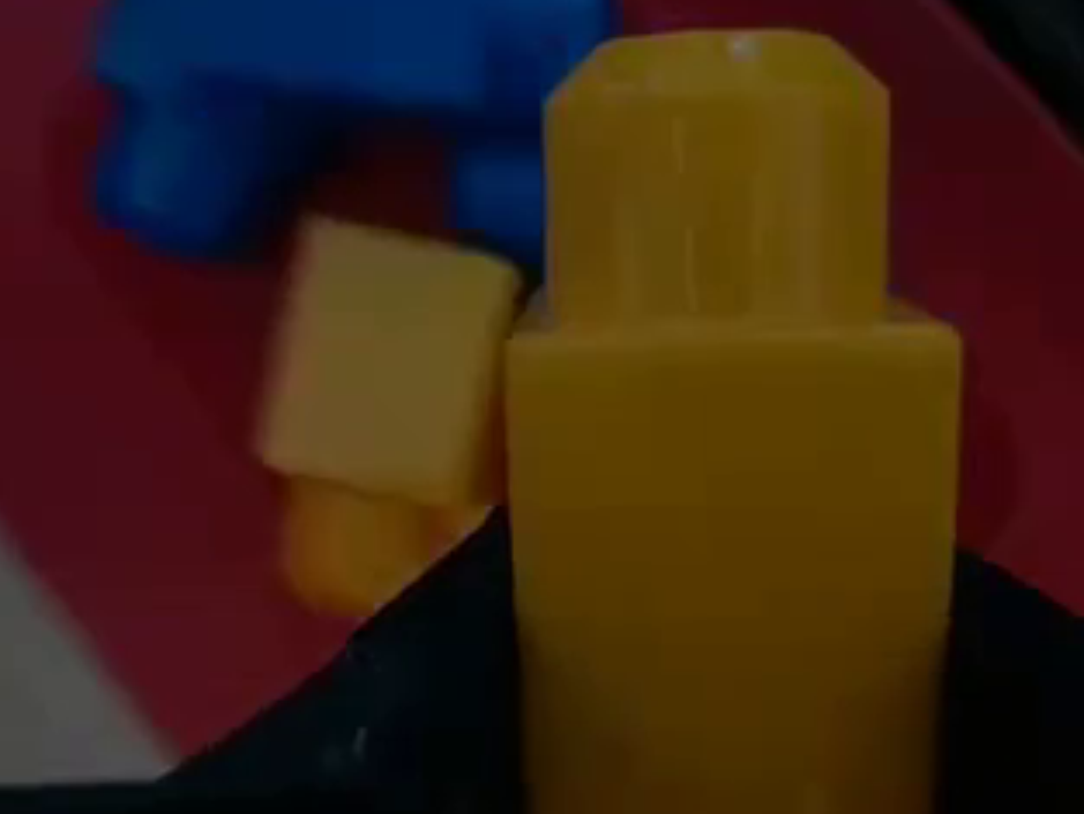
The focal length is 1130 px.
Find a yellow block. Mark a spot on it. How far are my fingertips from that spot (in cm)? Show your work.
Where the fingertips would meet: at (714, 553), depth ≈ 10.9 cm
Yellow block: at (732, 510), depth ≈ 8.0 cm
Ahead = object depth - fingertip depth = 8.0 - 10.9 = -2.9 cm
Right of the fingertips ≈ -0.1 cm
Down from the fingertips ≈ -0.8 cm
Straight-line distance = √(ahead² + right² + down²) = √((-2.9)² + (-0.1)² + (-0.8)²) = 3.0 cm
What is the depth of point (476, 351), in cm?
16.3
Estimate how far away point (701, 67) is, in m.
0.08
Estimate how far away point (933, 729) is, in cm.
8.2
